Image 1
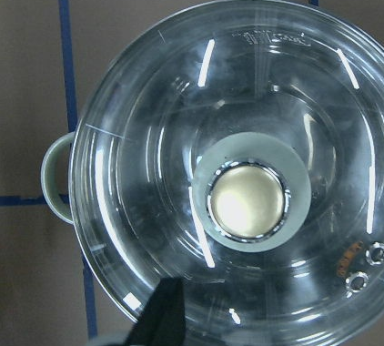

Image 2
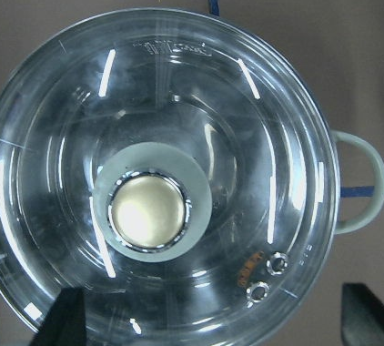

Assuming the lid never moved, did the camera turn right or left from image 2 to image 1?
left
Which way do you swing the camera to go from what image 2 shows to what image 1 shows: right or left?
left
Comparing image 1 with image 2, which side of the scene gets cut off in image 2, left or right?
left
